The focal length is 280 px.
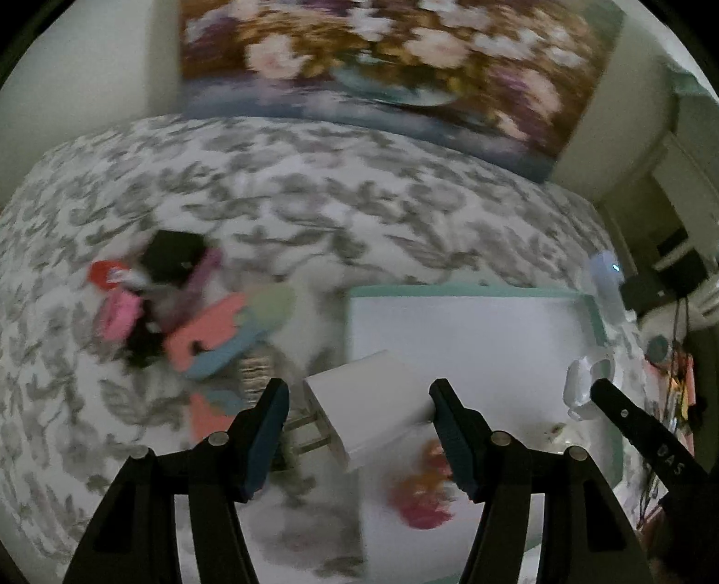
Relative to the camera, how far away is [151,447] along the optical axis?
0.469ft

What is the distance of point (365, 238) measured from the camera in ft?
0.83

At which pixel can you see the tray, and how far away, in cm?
[450,292], 21.9 cm

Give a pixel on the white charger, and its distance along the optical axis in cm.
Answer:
[369, 410], 10.1 cm

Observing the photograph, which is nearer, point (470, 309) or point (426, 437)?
point (426, 437)

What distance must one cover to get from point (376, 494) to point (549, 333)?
22.6cm

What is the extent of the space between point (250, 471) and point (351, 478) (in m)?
0.13

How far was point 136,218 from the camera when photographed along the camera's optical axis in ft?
0.74

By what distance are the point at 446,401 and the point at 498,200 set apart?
12.66 inches

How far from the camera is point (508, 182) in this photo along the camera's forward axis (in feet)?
1.17

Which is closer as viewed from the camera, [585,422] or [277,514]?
[277,514]

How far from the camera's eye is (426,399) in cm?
10.2

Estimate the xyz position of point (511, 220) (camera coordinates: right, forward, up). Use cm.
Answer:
(19.2, 31.2, 9.3)

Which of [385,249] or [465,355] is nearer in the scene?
[465,355]

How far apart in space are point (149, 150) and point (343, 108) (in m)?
0.28

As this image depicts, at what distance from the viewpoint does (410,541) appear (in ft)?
0.47

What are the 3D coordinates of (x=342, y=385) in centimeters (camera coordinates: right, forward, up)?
(-0.7, 10.8, -3.7)

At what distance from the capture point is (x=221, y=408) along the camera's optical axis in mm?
151

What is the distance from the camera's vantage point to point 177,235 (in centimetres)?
19.6
